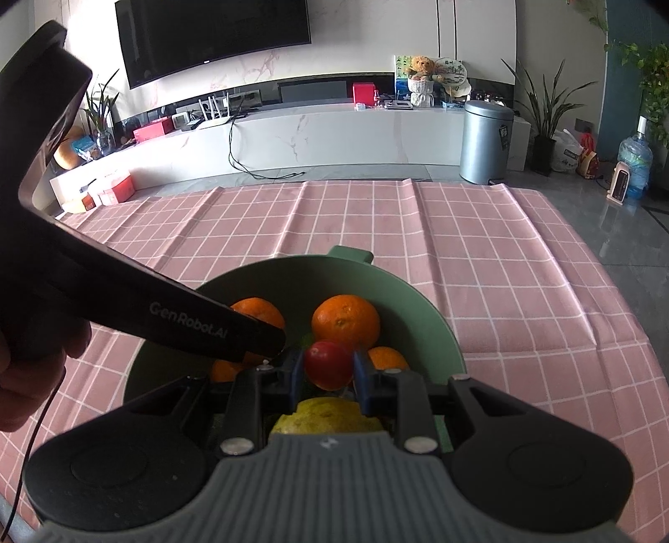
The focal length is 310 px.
Which is closer: the spot at (450, 101), the spot at (534, 340)?

the spot at (534, 340)

Is the spot at (203, 177) more remote from the camera than the spot at (521, 337)? (Y/N)

Y

depth from camera for the spot at (352, 156)
I need it in metres.

1.57 metres

